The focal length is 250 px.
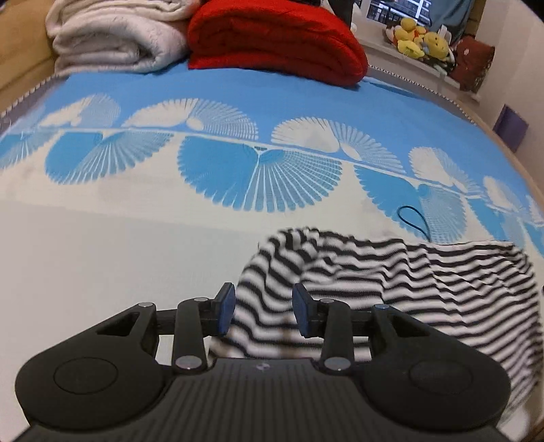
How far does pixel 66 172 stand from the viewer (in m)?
0.317

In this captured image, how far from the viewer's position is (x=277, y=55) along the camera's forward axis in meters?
0.638

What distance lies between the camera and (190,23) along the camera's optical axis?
1.788ft

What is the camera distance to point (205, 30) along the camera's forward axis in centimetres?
55.6

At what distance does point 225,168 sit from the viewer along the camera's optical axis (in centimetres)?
36.1

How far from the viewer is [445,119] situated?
0.761 meters

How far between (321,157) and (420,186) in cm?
21.3

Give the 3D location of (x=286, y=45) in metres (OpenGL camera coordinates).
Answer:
(0.067, 0.536, -0.601)

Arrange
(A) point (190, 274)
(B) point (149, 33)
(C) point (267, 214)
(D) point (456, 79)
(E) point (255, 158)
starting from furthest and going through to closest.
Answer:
(D) point (456, 79), (B) point (149, 33), (E) point (255, 158), (C) point (267, 214), (A) point (190, 274)

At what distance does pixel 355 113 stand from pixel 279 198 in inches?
16.25

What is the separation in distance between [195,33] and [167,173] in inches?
21.53

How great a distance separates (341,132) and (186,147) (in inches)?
12.71

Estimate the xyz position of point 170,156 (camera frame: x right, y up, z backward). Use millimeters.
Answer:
(-144, 109, -362)

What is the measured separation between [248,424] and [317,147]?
452 mm

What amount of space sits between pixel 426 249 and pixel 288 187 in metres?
0.222

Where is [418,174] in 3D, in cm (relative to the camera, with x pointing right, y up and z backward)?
(32.3, 11.0, -44.8)

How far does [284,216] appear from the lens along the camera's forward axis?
12.45 inches

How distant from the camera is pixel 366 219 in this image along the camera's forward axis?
342mm

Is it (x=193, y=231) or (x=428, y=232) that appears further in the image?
(x=428, y=232)

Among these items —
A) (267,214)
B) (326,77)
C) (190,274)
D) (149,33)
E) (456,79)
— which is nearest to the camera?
(190,274)

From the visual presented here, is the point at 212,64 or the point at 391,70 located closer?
the point at 212,64

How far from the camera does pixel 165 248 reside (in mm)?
264

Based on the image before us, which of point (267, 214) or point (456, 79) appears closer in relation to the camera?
point (267, 214)
